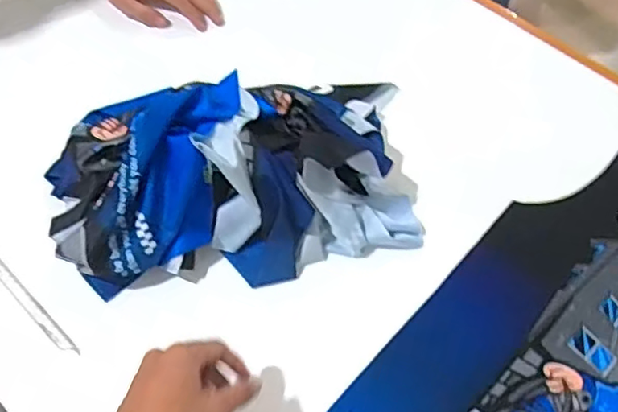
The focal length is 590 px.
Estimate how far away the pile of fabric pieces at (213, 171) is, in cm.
63.8
